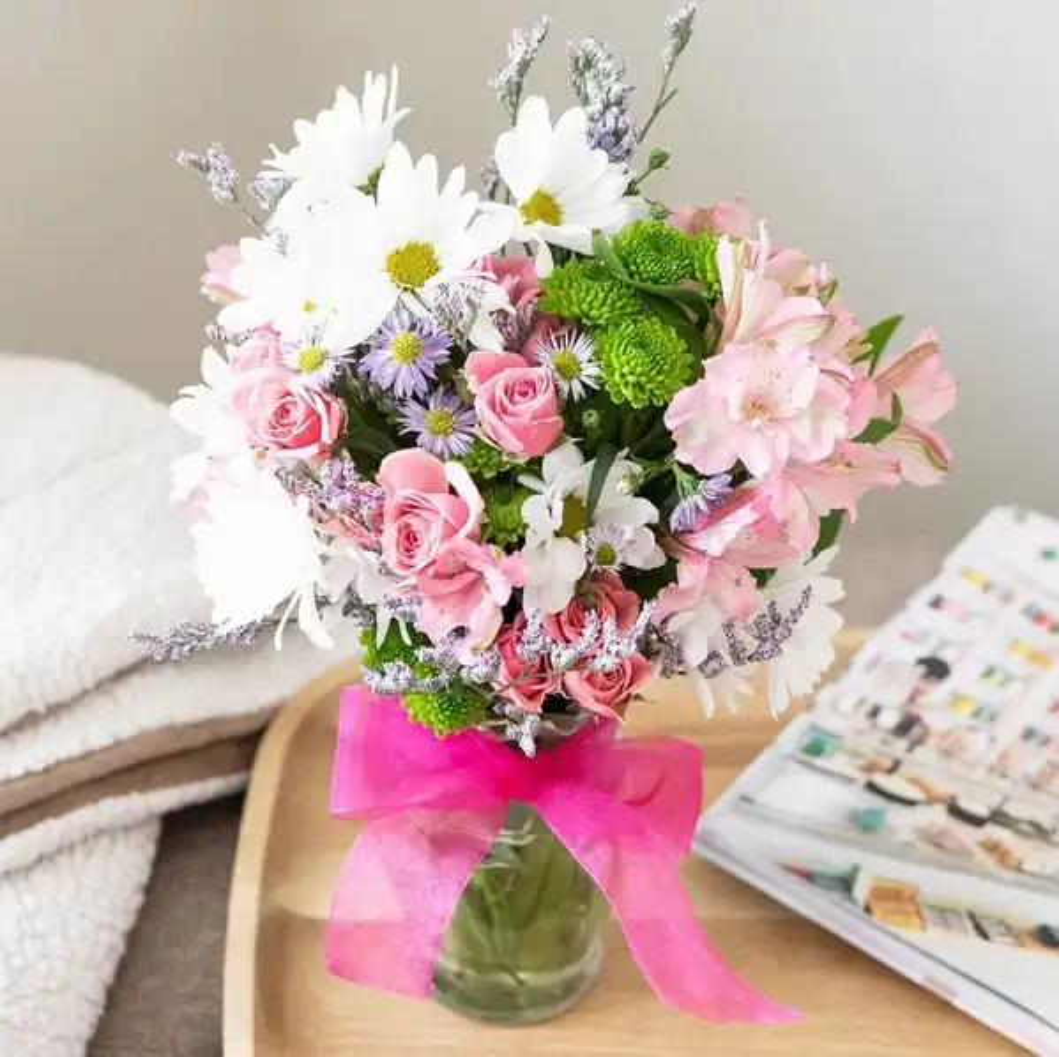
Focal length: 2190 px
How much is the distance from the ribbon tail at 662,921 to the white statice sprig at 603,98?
Around 35.3 cm, point to point.
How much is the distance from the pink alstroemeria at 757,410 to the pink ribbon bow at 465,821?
Around 25.3 cm, point to point.
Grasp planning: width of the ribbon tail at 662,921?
Around 3.3 cm, I'd say.
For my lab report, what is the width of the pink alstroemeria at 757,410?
Around 6.4 cm, I'd say.
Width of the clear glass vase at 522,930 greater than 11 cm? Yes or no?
No
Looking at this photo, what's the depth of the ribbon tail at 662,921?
It's roughly 94.2 cm from the lens.
